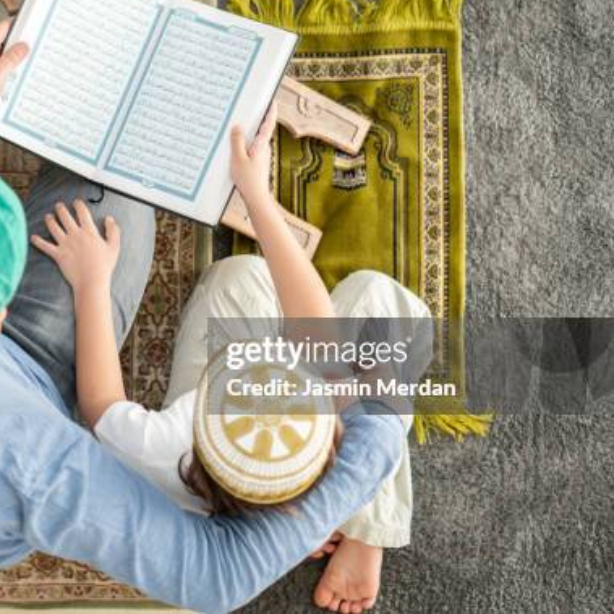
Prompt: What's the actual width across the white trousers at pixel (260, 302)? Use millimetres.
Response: 348 millimetres

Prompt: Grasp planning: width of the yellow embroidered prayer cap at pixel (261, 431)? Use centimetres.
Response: 15.1 centimetres

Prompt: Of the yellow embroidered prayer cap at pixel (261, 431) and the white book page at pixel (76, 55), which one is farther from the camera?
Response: the white book page

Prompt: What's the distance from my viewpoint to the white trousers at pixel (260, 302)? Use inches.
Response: 71.1 inches

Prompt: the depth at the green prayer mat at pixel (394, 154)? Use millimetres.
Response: 1954 millimetres

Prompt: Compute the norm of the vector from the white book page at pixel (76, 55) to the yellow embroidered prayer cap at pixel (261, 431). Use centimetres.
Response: 60.7 centimetres

